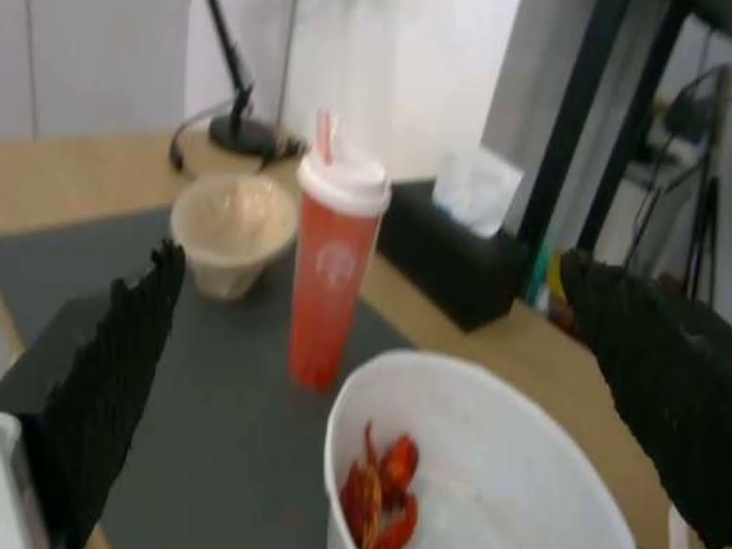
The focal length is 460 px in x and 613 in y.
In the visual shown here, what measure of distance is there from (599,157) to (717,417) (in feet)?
4.260

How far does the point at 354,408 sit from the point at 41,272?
1.298 feet

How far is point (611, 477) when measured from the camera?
0.542 m

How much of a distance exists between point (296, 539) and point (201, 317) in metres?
0.247

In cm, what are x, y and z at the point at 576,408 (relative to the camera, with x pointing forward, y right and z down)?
(62.0, 27.4, 13.2)

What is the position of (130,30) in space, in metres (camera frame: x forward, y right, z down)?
(1.171, -0.629, -0.487)

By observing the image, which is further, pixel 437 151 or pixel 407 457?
pixel 437 151

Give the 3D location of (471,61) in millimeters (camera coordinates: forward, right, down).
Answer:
(801, 180, -278)

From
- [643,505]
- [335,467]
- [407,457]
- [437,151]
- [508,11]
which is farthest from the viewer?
[437,151]

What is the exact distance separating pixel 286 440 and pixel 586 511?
0.263 m

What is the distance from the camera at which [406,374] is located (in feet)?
1.410

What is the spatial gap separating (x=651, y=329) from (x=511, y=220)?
94.3 cm

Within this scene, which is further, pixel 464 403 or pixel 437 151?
pixel 437 151

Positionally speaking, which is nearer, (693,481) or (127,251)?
(693,481)

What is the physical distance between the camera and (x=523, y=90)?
0.848m

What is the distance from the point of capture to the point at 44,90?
107.5cm

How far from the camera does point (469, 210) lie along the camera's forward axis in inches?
28.59

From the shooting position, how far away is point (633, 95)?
48.66 inches

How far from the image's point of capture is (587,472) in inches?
15.17

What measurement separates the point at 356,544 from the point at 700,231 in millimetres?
2472

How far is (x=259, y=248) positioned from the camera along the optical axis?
2.078 feet

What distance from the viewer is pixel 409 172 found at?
36.18 inches

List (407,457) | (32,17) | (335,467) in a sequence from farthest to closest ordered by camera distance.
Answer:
(32,17) → (407,457) → (335,467)
